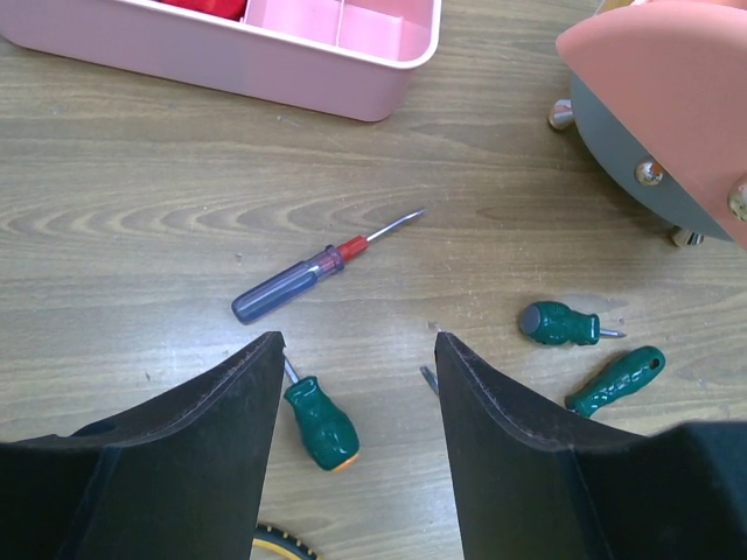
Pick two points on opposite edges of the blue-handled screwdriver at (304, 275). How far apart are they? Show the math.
Actual span: about 15.8 cm
Endpoints: (236, 314), (420, 209)
Apparent span = sqrt((420 - 236)^2 + (314 - 209)^2) = 212 px
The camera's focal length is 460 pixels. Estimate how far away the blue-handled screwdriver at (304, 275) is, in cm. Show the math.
Depth = focal length * actual span / apparent span = 460 * 15.8 / 212 = 34.3 cm
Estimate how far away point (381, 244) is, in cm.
34.9
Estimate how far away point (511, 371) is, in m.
0.351
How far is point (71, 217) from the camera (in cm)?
30.5
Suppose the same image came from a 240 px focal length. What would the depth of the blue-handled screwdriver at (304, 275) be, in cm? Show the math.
Depth = focal length * actual span / apparent span = 240 * 15.8 / 212 = 17.9 cm
